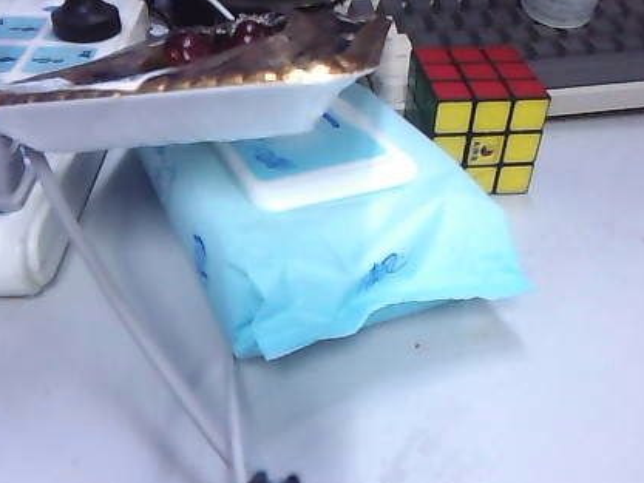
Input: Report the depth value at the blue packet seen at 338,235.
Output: 25.0 centimetres
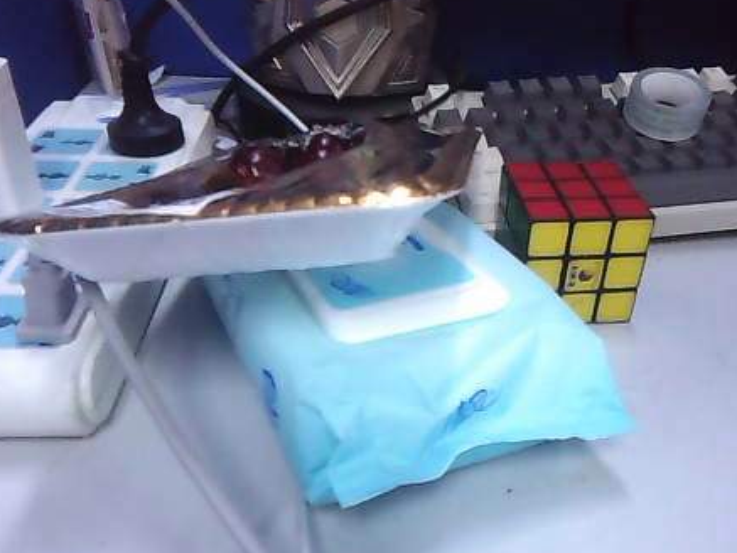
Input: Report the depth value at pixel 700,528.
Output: 24.7 centimetres
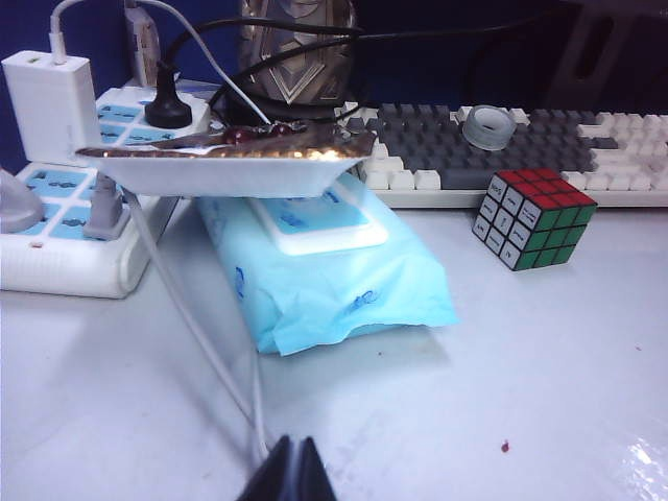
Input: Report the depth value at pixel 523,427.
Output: 24.9 centimetres
